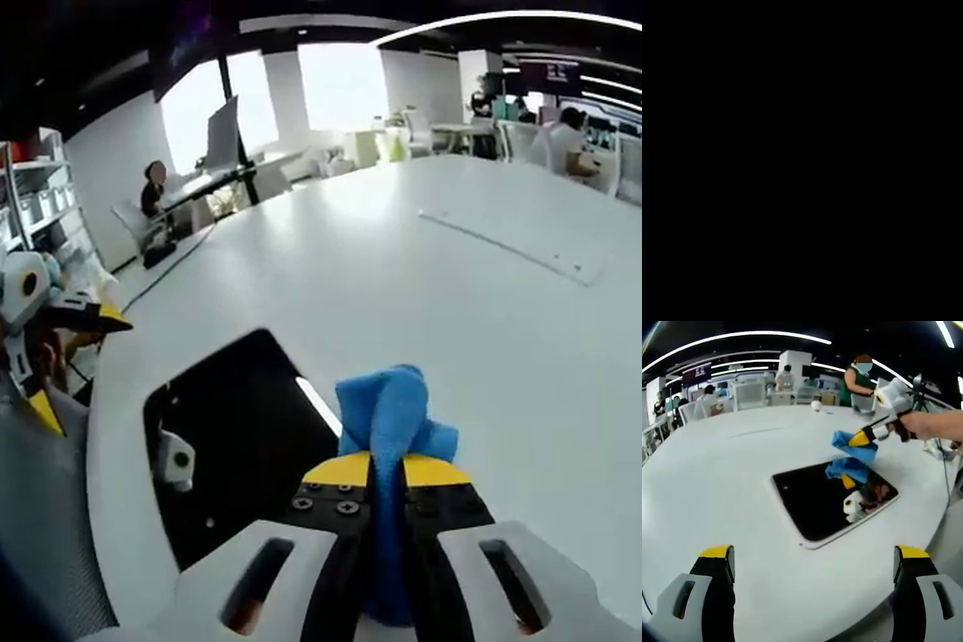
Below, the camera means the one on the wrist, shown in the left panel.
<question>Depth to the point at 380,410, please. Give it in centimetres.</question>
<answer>About 11.3 centimetres from the camera.</answer>
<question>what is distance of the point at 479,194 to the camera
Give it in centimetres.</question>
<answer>It's 47.1 centimetres away.</answer>
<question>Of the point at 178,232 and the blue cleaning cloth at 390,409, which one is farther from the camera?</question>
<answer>The point at 178,232 lies farther out.</answer>
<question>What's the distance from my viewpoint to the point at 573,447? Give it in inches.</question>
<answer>Roughly 4.6 inches from the viewpoint.</answer>
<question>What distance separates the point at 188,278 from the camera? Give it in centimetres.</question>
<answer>46.1 centimetres from the camera.</answer>
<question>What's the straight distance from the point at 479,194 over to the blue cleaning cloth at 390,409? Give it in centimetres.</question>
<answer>Roughly 54.5 centimetres.</answer>
